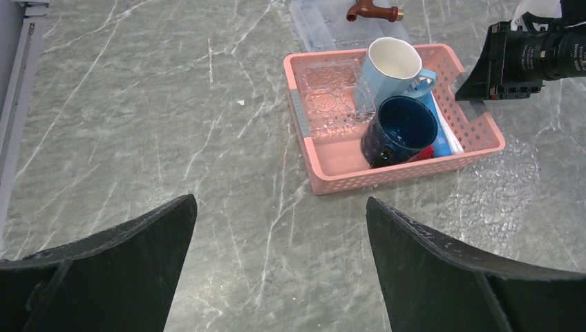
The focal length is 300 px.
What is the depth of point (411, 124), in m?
0.460
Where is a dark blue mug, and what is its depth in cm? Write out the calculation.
Pixel: (401, 131)
Opposite edges: (363, 153), (428, 108)
Apparent size = √((428 - 363)² + (153 - 108)²) = 79 px
True size ≈ 11.4 cm
Distance = focal length × true size / apparent size = 300 × 11.4 / 79 = 43.3 cm
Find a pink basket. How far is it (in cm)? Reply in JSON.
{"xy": [483, 140], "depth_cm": 45.7}
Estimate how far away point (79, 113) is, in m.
0.461
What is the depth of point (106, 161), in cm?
43.3
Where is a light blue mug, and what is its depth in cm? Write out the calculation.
Pixel: (399, 84)
Opposite edges: (378, 39), (397, 95)
Apparent size = √((397 - 378)² + (95 - 39)²) = 59 px
True size ≈ 9.0 cm
Distance = focal length × true size / apparent size = 300 × 9.0 / 59 = 45.8 cm
